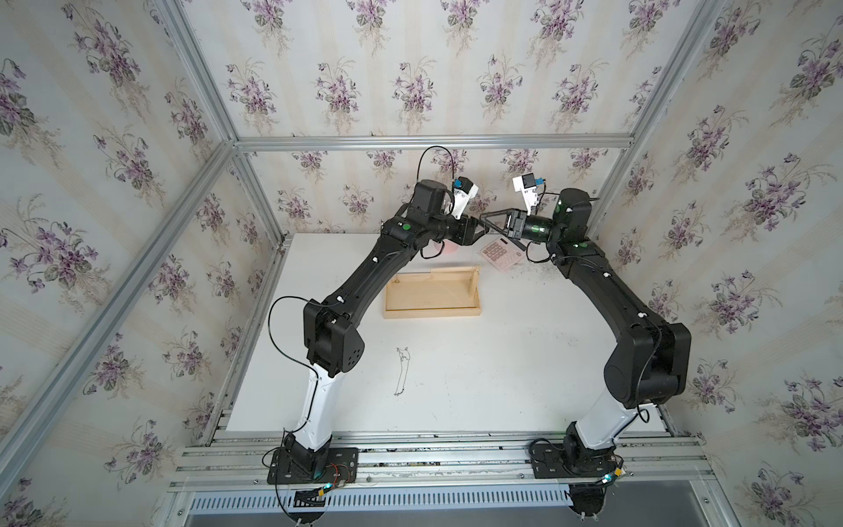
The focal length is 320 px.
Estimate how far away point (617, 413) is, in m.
0.539
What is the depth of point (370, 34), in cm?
78.6
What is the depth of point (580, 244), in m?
0.645
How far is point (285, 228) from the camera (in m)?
1.228
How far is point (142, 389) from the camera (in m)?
0.665
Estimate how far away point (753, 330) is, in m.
0.667
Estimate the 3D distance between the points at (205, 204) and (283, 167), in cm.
26.9
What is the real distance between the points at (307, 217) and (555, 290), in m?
0.929
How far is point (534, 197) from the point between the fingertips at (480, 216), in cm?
12.6
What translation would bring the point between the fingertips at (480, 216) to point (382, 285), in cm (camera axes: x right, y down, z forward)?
-20.9, 15.0, -17.6
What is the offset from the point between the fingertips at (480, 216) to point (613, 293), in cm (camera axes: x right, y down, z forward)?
18.6, 16.2, -21.5
